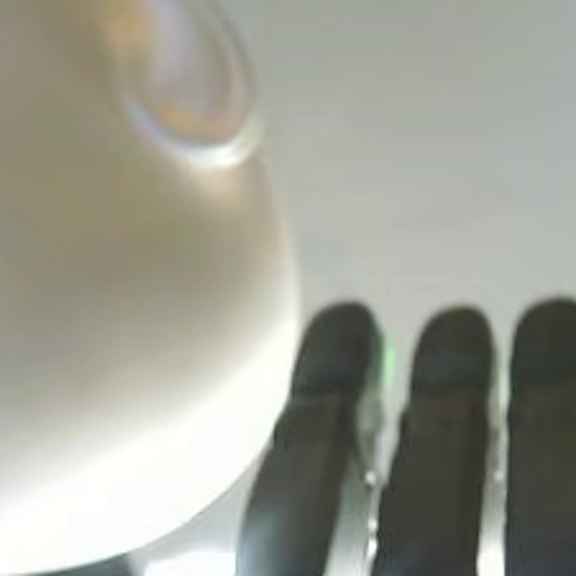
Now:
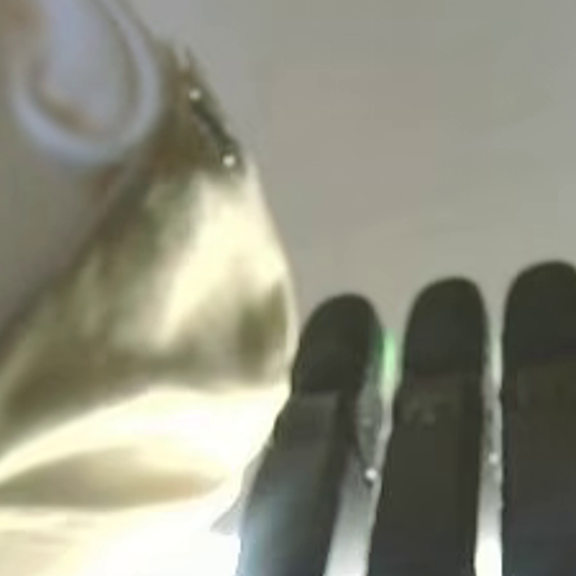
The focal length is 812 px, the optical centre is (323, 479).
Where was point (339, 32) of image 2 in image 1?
[347, 47]
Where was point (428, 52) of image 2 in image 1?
[435, 67]
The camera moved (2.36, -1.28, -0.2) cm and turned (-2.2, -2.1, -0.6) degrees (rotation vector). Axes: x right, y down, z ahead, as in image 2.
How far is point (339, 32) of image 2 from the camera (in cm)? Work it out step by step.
Same point in image 1: (347, 47)
Lens distortion: too large to triangulate
Estimated depth ≈ 44.1 cm
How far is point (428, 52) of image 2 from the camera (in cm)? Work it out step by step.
Same point in image 1: (435, 67)
Lens distortion: too large to triangulate
Estimated depth ≈ 43.2 cm
